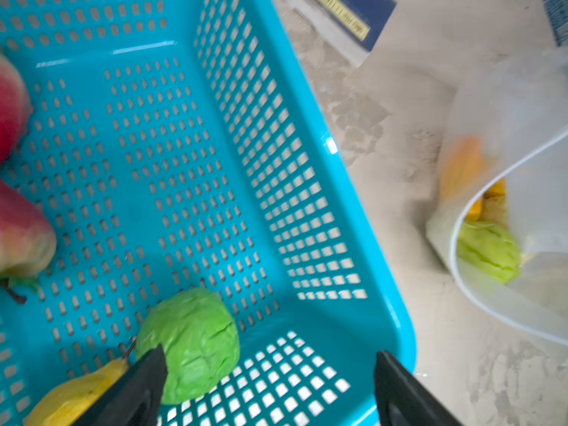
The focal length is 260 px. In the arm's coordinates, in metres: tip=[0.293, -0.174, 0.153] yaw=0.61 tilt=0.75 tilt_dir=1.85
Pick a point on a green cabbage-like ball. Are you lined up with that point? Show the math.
Green cabbage-like ball: pixel (195, 343)
Going straight down, the gripper lands at: (230, 330)
Error right in the image ≈ -0.023 m
Error up in the image ≈ -0.005 m
Image right, in the arm's axes = (cos(yaw), sin(yaw)) = (cos(0.61), sin(0.61)) = (0.820, 0.573)
Image up, in the arm's axes = (-sin(yaw), cos(yaw)) = (-0.573, 0.820)
Move = error right × image right + error up × image up = -0.023 × (0.820, 0.573) + (-0.005) × (-0.573, 0.820) = (-0.016, -0.017) m
New position = tip + move = (0.293, -0.174) + (-0.016, -0.017) = (0.277, -0.191) m
Length of the move = √((-0.016)² + (-0.017)²) = 0.023 m
Lined up (within 0.02 m)? 0.023 ≥ 0.02, so no
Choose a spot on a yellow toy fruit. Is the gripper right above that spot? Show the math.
Yellow toy fruit: pixel (69, 398)
Going straight down, the gripper lands at: (230, 330)
Error right in the image ≈ -0.093 m
Error up in the image ≈ -0.035 m
Image right, in the arm's axes = (cos(yaw), sin(yaw)) = (cos(0.61), sin(0.61)) = (0.820, 0.573)
Image up, in the arm's axes = (-sin(yaw), cos(yaw)) = (-0.573, 0.820)
Move = error right × image right + error up × image up = -0.093 × (0.820, 0.573) + (-0.035) × (-0.573, 0.820) = (-0.056, -0.082) m
New position = tip + move = (0.293, -0.174) + (-0.056, -0.082) = (0.237, -0.256) m
Length of the move = √((-0.056)² + (-0.082)²) = 0.099 m
Lined up (within 0.02 m)? 0.099 ≥ 0.02, so no
